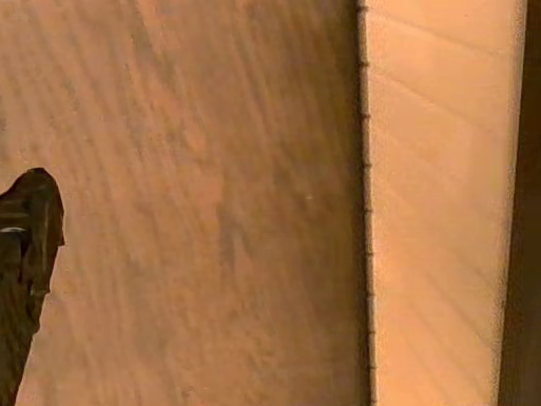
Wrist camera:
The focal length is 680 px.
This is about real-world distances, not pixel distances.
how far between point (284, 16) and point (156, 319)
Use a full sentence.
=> A straight line from point (284, 16) to point (156, 319) would be 0.199 meters long.
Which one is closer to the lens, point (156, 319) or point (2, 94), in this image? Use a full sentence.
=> Comparing point (156, 319) and point (2, 94), the smaller distance from the camera belongs to point (2, 94).
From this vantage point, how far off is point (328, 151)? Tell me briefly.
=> In camera coordinates, point (328, 151) has a depth of 0.417 meters.
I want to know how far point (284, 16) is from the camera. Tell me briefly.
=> The z-distance from the camera to point (284, 16) is 0.384 meters.
